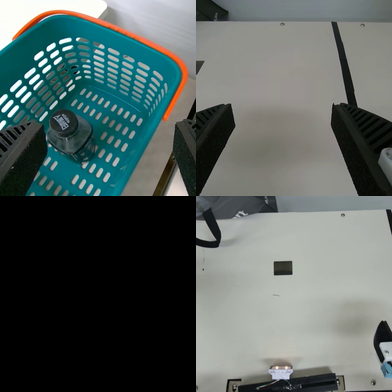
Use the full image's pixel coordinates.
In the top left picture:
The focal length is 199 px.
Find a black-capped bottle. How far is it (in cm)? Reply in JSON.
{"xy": [72, 136], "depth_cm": 30.5}
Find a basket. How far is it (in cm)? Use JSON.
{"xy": [128, 70], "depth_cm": 41.3}
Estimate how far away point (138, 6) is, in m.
0.645
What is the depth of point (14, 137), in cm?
10.0
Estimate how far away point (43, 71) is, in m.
0.383
